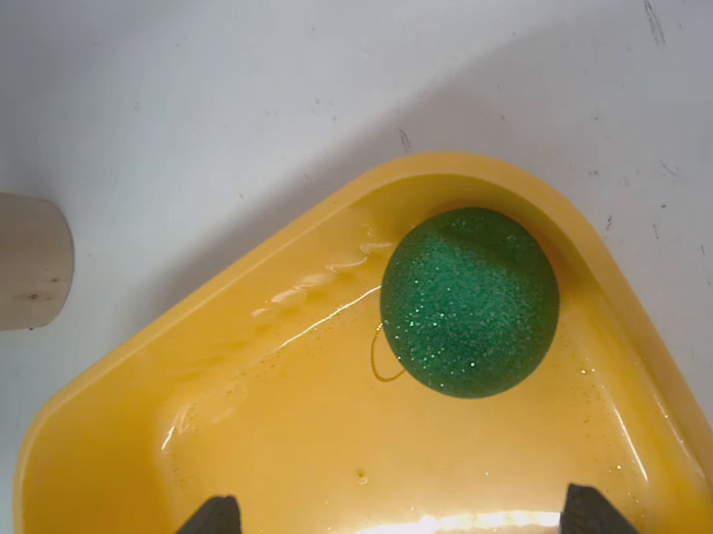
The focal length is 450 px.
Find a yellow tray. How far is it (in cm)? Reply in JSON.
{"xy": [322, 435], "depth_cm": 20.2}
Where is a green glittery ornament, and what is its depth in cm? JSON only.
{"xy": [470, 303], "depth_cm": 13.4}
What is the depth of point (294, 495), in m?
0.20
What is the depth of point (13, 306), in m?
0.25
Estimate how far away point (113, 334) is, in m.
0.25
